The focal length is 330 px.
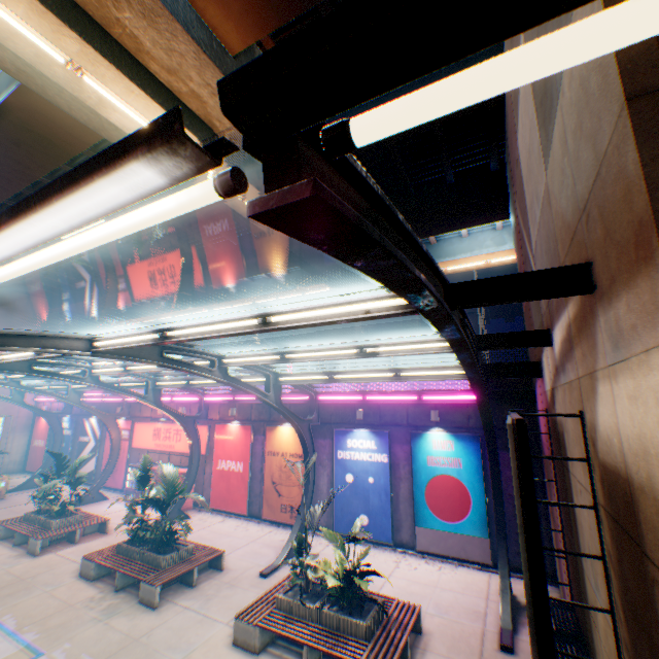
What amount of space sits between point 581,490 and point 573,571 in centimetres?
342

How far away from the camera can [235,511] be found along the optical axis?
16.9 m

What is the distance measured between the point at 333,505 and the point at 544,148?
14.6 meters

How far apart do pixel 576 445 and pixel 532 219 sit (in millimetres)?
4496

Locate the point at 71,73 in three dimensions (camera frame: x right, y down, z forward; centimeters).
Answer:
(-542, -538, 693)

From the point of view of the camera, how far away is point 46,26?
605 cm

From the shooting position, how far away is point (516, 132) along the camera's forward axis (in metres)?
8.05

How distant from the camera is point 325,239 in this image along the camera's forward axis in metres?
1.49

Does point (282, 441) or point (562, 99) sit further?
point (282, 441)

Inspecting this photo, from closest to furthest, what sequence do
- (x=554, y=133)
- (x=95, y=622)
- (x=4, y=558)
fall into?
1. (x=554, y=133)
2. (x=95, y=622)
3. (x=4, y=558)

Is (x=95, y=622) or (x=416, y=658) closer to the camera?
(x=416, y=658)

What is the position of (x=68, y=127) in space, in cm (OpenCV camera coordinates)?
(-797, -617, 1005)

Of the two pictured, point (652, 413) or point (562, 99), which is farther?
point (562, 99)

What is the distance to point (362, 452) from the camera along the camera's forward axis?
14.4 metres

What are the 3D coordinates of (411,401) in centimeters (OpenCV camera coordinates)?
(325, 284, 1306)

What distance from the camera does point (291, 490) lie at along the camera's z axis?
616 inches

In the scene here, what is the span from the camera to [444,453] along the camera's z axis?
42.3 ft

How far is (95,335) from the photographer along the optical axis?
35.4 meters

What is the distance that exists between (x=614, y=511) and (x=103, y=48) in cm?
1101

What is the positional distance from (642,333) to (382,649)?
8.30 m

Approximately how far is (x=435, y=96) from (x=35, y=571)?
677 inches

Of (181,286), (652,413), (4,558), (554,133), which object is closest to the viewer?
(652,413)

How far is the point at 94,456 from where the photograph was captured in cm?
2342
